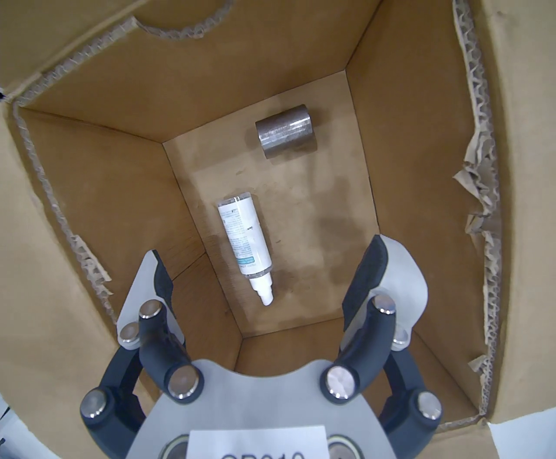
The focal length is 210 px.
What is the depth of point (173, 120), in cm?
19.9
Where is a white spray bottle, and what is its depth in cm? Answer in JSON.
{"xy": [247, 238], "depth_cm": 23.2}
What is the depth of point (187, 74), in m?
0.136
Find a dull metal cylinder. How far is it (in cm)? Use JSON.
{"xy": [287, 131], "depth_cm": 19.9}
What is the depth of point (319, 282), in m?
0.279
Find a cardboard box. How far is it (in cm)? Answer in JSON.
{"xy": [108, 183], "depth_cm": 15.9}
